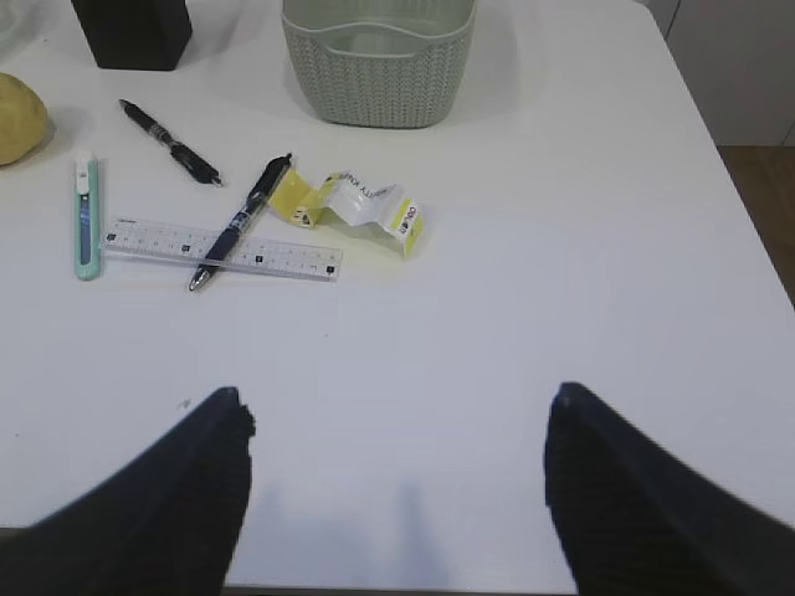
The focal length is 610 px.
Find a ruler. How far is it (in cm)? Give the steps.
Location: (155, 241)
Endpoints: (103, 233), (339, 268)
Apparent span = sqrt((339 - 103)^2 + (268 - 233)^2) = 239 px
True span: about 16.2 cm
Depth = focal length * true span / apparent span = 610 * 16.2 / 239 = 41.3 cm
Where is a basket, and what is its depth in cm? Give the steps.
Location: (377, 62)
Endpoints: (292, 63), (465, 63)
Apparent span = 465 - 292 = 173 px
True span: about 13.8 cm
Depth = focal length * true span / apparent span = 610 * 13.8 / 173 = 48.7 cm
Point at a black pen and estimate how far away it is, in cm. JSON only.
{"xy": [203, 173], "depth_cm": 47.9}
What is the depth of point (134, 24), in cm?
54.5
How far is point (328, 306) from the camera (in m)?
0.411
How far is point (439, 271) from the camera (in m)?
0.430
